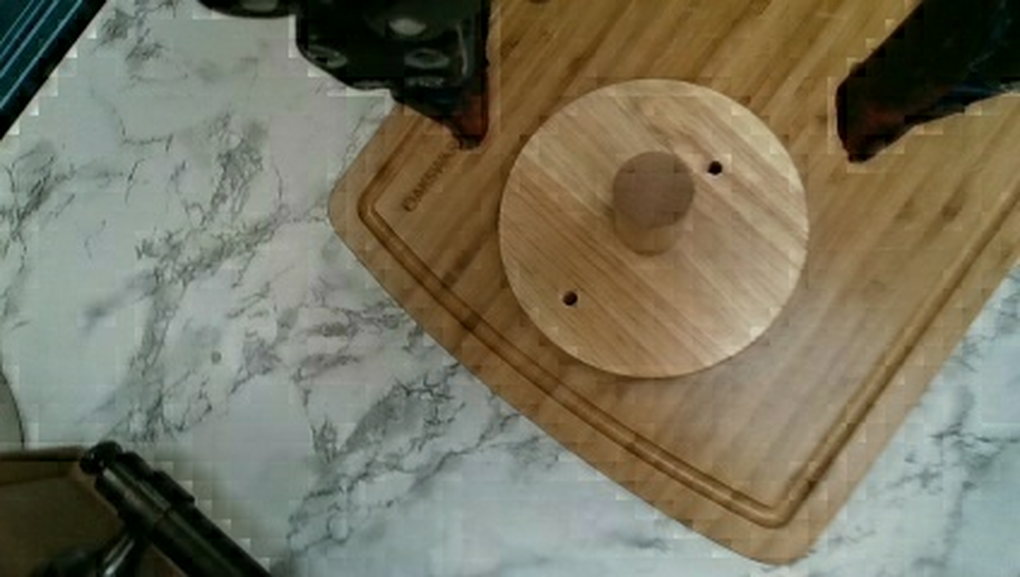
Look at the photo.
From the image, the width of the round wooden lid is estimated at 14.1 centimetres.
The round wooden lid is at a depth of 28.1 centimetres.
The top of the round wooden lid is 11.0 centimetres above the work surface.
